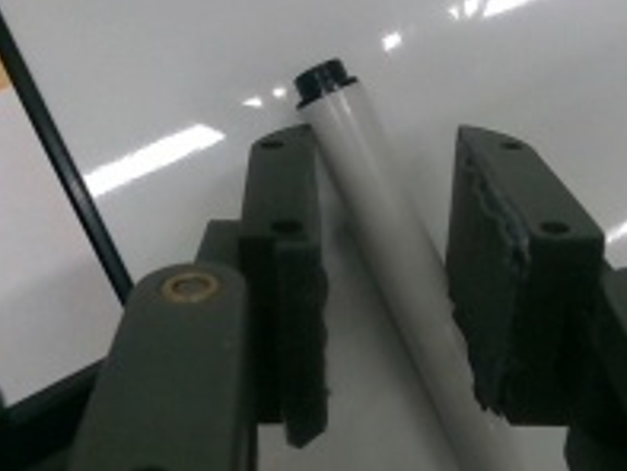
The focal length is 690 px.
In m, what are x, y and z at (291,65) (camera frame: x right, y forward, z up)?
(-0.003, 0.109, 0.027)

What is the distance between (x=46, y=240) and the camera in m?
0.262

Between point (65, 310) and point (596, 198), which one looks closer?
point (596, 198)

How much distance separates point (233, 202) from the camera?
0.110 metres

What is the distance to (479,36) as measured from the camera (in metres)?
0.111

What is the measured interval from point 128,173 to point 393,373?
0.051 meters

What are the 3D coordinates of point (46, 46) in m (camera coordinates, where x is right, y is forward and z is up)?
(-0.041, 0.108, 0.029)

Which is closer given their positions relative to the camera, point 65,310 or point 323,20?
point 323,20

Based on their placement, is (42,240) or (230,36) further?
(42,240)

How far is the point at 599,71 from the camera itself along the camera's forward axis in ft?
0.366

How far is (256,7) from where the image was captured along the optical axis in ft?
0.358

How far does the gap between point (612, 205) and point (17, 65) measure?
0.097m

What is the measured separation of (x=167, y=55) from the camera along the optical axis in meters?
0.109

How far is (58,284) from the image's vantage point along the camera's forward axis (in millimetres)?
249

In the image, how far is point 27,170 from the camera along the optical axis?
28.6 cm

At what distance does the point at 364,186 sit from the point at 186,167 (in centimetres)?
2.9

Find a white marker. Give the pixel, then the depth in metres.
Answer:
(415, 291), 0.103 metres
